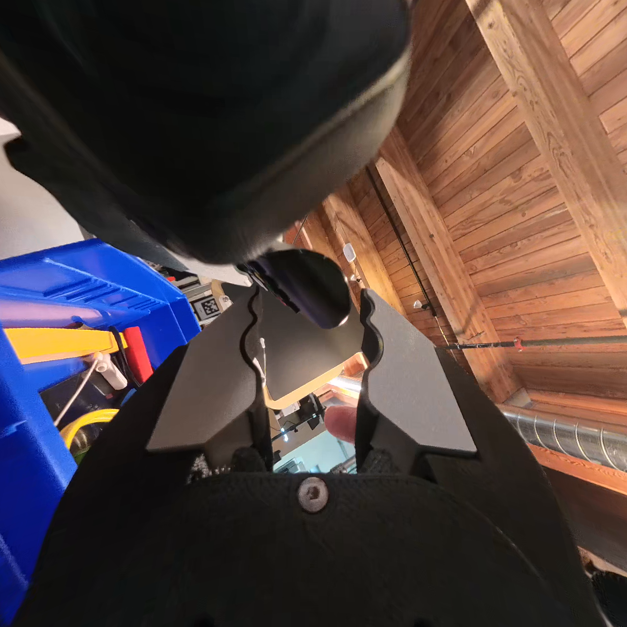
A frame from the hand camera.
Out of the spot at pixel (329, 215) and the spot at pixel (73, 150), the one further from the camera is the spot at pixel (329, 215).
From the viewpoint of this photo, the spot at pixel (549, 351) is 2356 mm away.
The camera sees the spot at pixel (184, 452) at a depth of 61 mm.
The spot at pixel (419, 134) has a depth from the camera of 2633 mm.
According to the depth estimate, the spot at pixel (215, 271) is 148 mm from the camera.
